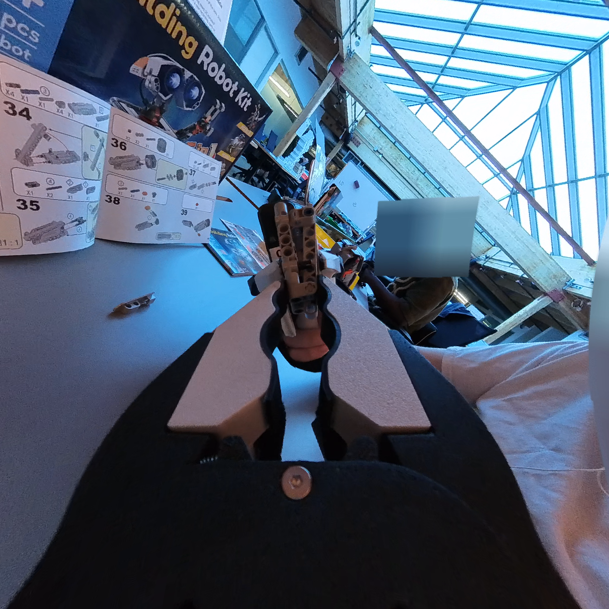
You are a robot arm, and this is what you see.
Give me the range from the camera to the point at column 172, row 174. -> 308 mm
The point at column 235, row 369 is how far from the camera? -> 80 mm
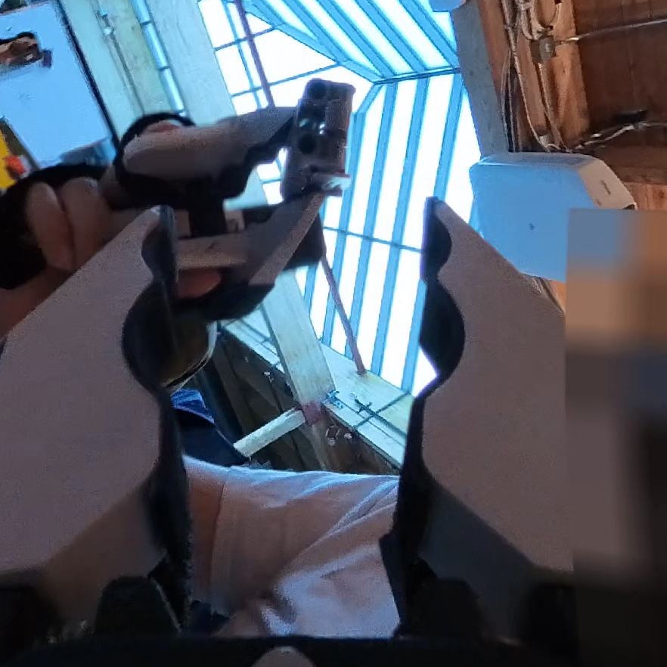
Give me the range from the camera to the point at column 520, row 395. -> 85 mm
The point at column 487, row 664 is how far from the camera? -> 56 mm
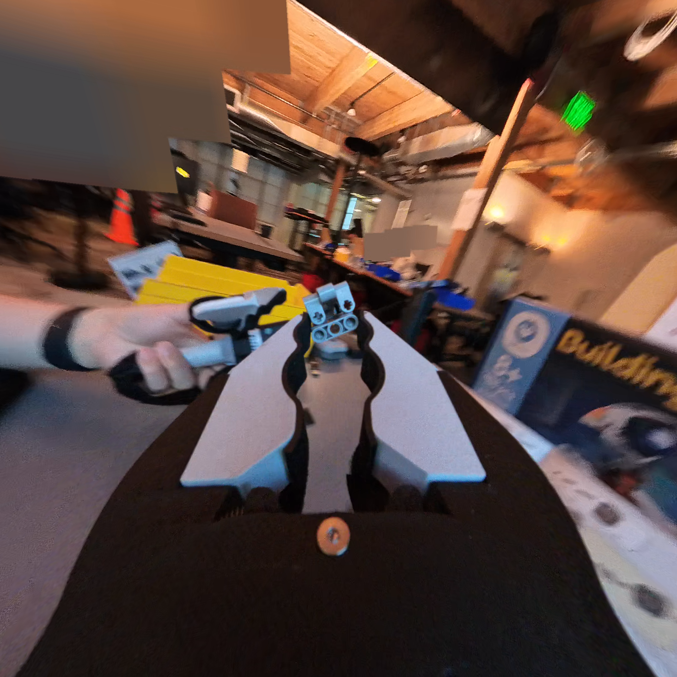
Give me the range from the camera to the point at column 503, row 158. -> 3114 mm
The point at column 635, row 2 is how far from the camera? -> 2199 mm
